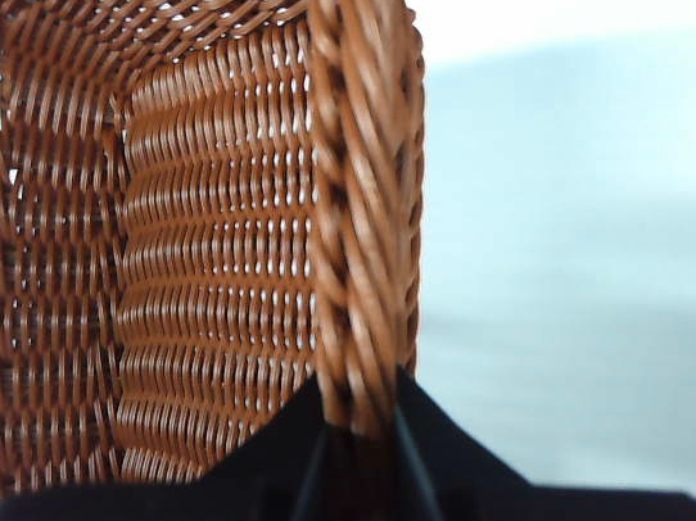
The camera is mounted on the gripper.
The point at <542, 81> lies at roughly 31.6 cm from the camera.
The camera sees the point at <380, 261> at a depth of 10.5 cm.
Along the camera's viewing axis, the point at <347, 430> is 10.4 cm out.
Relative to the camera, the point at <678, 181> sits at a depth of 26.7 cm.
